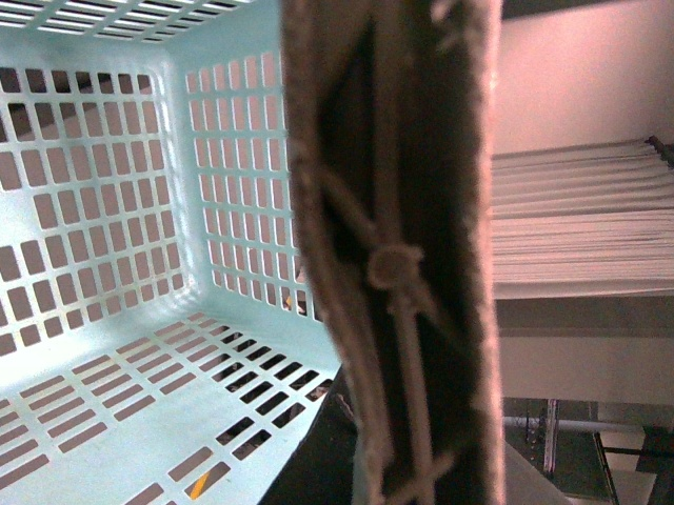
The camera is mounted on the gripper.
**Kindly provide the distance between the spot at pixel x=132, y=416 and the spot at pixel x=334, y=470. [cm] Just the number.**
22.8

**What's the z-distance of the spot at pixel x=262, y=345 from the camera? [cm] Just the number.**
31.1

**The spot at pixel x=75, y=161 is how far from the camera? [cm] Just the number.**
27.0

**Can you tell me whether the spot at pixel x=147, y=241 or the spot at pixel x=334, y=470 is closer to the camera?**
spot at pixel x=334, y=470

